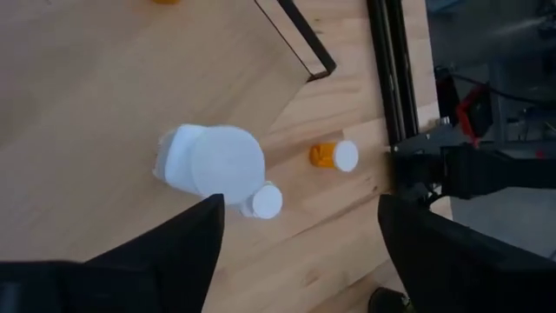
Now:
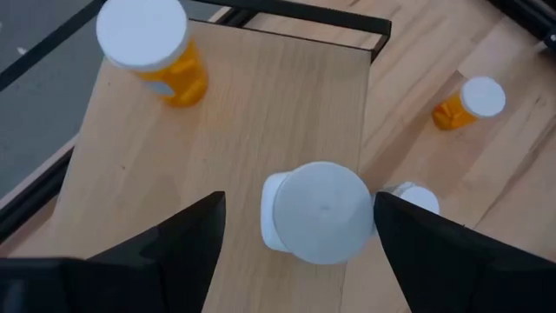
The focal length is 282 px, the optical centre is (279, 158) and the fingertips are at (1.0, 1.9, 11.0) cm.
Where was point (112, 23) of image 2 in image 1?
out of view
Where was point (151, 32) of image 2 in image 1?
out of view
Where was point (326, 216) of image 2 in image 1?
[228, 169]
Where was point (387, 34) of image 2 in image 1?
[329, 72]
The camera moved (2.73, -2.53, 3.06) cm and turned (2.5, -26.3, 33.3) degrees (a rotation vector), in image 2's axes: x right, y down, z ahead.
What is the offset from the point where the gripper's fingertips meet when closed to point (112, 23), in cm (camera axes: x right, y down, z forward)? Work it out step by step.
In image 1: out of view, so can't triangulate
Depth ≈ 13.7 cm
Right of the camera ≈ -8.2 cm
Down from the camera ≈ -6.7 cm
Offset = (right, down, depth) − fingertips = (-8.2, -6.7, 13.7) − (1.0, 1.9, 11.0) = (-9.2, -8.6, 2.7) cm
Is that point where the fingertips would close? no
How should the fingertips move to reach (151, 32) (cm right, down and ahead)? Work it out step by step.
In image 1: out of view, so can't triangulate
Depth ≈ 13.8 cm
Right of the camera = (x − centre x) × depth / focal length = (151 − 279) × 13.8 / 282 = -6.3 cm
Down from the camera = (y − centre y) × depth / focal length = (32 − 158) × 13.8 / 282 = -6.2 cm
Offset = (right, down, depth) − fingertips = (-6.3, -6.2, 13.8) − (1.0, 1.9, 11.0) = (-7.3, -8.1, 2.8) cm
Is that point where the fingertips would close? no
